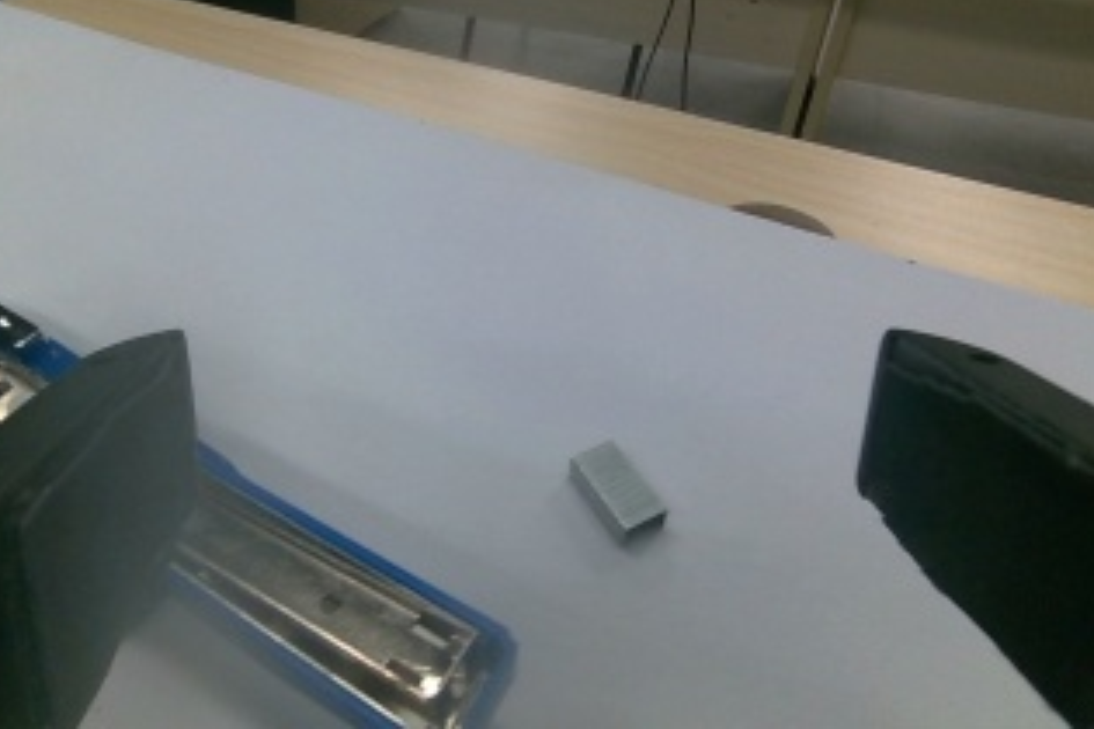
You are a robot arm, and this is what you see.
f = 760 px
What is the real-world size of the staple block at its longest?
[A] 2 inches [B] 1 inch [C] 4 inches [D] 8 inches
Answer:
B
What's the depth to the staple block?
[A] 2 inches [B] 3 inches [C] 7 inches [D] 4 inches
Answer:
C
